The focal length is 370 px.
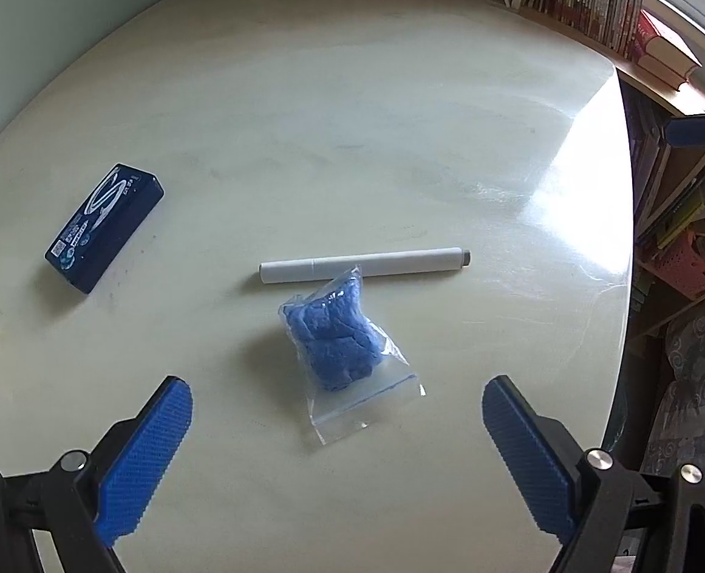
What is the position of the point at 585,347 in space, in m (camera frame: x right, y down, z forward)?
(0.147, 0.038, 0.201)

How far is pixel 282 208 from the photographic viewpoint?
0.773 ft

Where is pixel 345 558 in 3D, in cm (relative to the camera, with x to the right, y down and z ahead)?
(-0.2, 13.6, 15.1)

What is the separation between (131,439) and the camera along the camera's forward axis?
0.236ft

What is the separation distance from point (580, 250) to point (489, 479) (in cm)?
16.7

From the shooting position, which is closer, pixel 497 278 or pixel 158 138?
pixel 497 278

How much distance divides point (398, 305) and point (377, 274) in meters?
0.022

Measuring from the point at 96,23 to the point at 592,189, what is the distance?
2.160 feet

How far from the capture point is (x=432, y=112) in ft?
0.925

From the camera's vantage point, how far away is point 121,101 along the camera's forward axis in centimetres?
29.4

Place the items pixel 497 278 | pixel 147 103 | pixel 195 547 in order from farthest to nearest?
1. pixel 147 103
2. pixel 497 278
3. pixel 195 547

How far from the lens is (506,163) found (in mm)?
261

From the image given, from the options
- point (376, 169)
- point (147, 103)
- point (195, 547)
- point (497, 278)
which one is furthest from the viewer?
point (147, 103)

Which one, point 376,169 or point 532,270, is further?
point 376,169

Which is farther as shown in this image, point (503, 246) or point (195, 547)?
point (503, 246)

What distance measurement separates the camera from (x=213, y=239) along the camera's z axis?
8.86 inches

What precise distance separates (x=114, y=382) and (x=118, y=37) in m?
0.494

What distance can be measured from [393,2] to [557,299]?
423 mm

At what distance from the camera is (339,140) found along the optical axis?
0.865 feet

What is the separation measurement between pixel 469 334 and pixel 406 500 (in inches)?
3.80

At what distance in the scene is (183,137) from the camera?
10.46 inches

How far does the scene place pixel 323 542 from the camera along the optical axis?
0.154 meters

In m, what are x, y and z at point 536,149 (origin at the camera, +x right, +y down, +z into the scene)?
(0.154, -0.113, 0.270)
